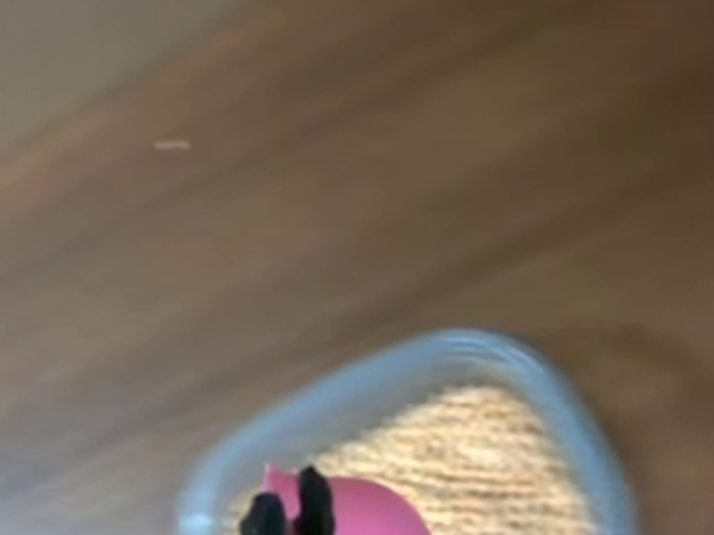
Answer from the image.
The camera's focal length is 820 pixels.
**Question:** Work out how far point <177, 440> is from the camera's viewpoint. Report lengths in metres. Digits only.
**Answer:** 0.422

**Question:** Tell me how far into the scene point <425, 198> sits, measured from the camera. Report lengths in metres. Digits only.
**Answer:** 0.434

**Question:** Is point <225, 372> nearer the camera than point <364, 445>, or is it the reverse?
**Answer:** point <364, 445>

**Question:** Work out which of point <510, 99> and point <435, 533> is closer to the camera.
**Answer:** point <435, 533>

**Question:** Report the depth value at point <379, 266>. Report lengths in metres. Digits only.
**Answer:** 0.427

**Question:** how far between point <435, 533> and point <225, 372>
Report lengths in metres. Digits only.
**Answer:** 0.152

